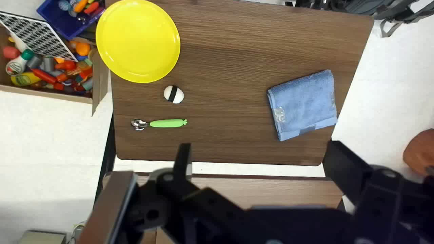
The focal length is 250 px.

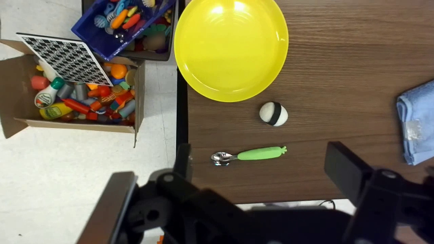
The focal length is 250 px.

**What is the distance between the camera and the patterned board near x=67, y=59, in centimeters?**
81.1

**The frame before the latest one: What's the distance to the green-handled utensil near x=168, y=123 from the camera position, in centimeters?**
66.1

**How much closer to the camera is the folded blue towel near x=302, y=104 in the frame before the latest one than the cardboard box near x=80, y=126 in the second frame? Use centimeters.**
30.2

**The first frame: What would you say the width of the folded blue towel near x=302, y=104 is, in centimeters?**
17.1

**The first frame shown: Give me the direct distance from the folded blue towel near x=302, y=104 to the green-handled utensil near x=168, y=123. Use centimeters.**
36.0

